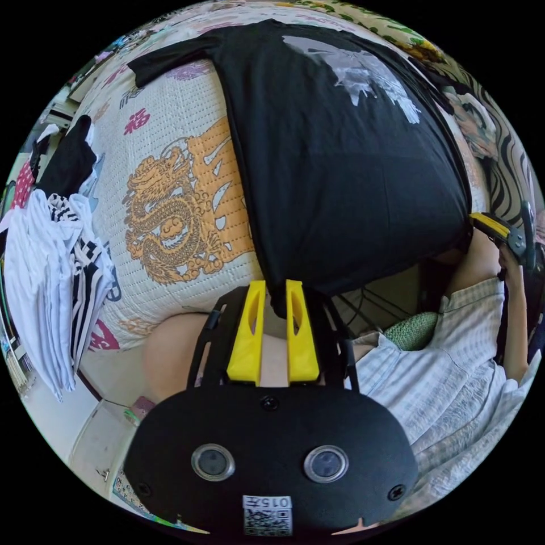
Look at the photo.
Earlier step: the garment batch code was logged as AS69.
Operator: how about the black t-shirt at (340, 170), is it farther than 80mm from the camera
Reply YES or NO.
Robot: YES
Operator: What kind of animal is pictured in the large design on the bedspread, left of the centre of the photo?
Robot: A dragon
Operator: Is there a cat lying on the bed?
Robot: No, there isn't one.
Operator: Measure the straight-line distance from the black t-shirt at (340, 170) to the spot at pixel (246, 273). Report lengths in mm.
Robot: 199
Operator: Tell me how far it is between the spot at pixel (147, 330) and the spot at pixel (227, 232). Report lengths in mm.
Robot: 265
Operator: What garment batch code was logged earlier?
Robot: AS69
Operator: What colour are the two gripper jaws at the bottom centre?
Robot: The gripper jaws are yellow.
Operator: I want to know how far the spot at pixel (297, 263) is from the camera. Report lengths in mm.
Robot: 216
